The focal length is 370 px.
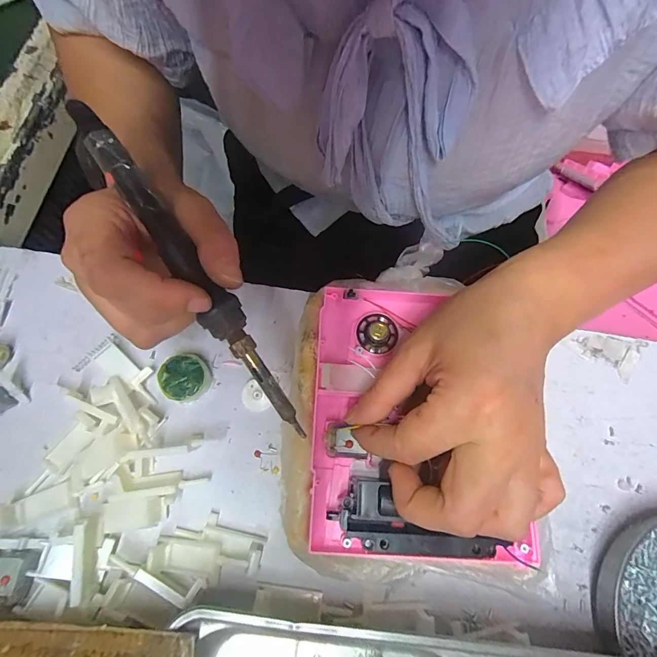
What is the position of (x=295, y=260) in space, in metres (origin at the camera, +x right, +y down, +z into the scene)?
(-0.034, -0.069, 0.380)

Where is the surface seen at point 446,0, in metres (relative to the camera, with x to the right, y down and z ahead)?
(0.053, -0.147, 0.166)

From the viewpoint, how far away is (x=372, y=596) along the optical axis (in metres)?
0.234

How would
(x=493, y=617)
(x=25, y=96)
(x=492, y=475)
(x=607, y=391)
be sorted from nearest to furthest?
(x=492, y=475)
(x=493, y=617)
(x=607, y=391)
(x=25, y=96)

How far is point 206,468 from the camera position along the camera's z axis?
25.7 centimetres

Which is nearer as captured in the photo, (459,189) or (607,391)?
(459,189)

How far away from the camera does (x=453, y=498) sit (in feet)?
0.531

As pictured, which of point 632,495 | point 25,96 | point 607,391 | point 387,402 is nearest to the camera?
point 387,402

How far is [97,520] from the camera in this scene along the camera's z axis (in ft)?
0.767

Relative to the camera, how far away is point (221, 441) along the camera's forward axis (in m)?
0.263

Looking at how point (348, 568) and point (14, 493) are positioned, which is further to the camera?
point (14, 493)

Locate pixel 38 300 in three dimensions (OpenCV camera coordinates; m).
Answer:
(-0.229, -0.022, 0.293)

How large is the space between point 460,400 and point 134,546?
22.7 centimetres

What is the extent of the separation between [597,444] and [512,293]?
0.556 ft

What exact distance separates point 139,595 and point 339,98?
308 mm

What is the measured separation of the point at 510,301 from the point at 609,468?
17.8 centimetres

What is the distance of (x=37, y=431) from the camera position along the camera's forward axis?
26.3 cm

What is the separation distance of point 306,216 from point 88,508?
0.294 m

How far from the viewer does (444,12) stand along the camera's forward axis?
6.67 inches

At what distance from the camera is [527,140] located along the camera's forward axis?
0.733 ft

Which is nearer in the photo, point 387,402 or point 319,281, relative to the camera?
point 387,402

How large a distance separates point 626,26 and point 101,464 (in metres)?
0.371

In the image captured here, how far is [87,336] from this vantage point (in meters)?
0.282
